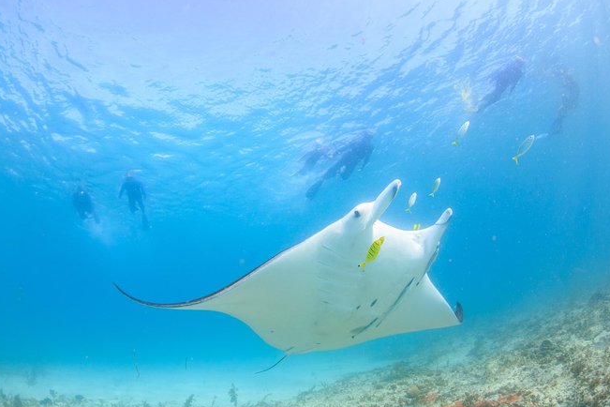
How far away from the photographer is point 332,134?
72.9 feet

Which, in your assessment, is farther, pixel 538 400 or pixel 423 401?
pixel 423 401

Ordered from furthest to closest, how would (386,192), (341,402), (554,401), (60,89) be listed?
(60,89) > (341,402) > (554,401) > (386,192)

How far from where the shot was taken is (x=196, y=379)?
25.4m

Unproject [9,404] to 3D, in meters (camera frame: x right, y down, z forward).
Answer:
(-8.80, 5.99, 10.47)

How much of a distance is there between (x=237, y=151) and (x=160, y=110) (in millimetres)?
6153

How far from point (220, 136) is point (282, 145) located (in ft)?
13.4

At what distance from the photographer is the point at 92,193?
2624 centimetres

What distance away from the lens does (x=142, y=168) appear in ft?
77.2

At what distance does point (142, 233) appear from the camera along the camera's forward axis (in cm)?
4028

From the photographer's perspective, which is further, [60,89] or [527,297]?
[527,297]

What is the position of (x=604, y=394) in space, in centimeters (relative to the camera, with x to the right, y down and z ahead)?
(248, 157, 291)

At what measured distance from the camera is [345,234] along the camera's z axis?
10.0 ft

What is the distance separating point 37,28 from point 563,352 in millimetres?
18354

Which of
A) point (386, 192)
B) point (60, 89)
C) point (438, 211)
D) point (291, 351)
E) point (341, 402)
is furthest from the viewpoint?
point (438, 211)

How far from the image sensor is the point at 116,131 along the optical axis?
63.6 feet

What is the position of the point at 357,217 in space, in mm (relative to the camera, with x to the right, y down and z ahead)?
(443, 114, 2981)

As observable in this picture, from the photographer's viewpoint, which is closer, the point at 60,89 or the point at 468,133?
the point at 60,89

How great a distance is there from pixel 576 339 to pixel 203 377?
26.0m

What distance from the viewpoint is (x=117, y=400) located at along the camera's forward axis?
14984 mm

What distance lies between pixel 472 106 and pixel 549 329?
17165 mm

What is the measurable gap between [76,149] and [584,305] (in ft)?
84.2

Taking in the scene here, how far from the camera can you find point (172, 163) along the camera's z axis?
78.3ft
